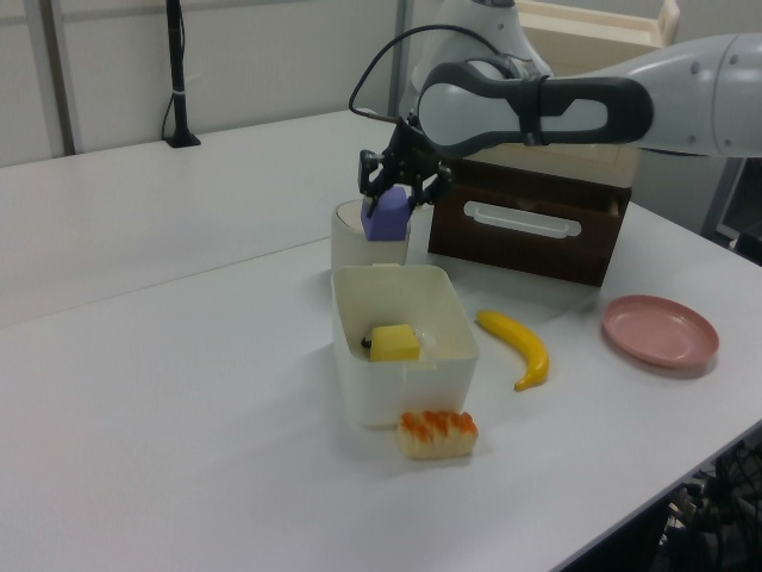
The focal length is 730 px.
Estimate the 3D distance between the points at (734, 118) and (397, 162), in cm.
46.1
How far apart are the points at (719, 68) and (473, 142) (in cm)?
24.2
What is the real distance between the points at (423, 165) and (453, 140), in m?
0.191
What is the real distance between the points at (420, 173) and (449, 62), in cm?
18.6
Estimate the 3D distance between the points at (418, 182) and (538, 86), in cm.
33.2
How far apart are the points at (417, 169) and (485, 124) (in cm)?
26.3
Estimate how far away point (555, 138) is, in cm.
71.2
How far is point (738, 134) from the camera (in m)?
0.634
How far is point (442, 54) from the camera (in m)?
0.848
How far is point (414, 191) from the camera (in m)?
1.028
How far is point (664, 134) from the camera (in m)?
0.671
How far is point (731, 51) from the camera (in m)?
0.631
